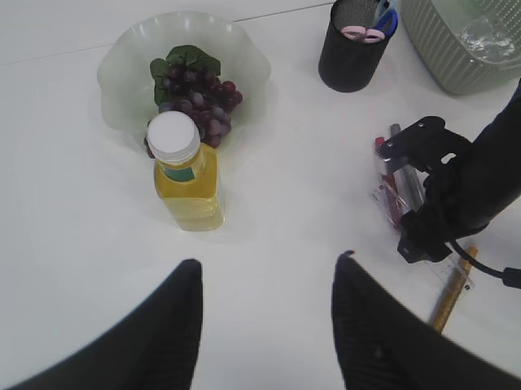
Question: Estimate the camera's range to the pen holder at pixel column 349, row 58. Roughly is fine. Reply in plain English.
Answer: Somewhere near 503 millimeters.

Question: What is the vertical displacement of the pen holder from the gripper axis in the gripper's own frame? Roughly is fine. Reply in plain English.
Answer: Offset is 37 millimeters up.

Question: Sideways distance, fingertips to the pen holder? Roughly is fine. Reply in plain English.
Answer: 106 millimeters right, approximately.

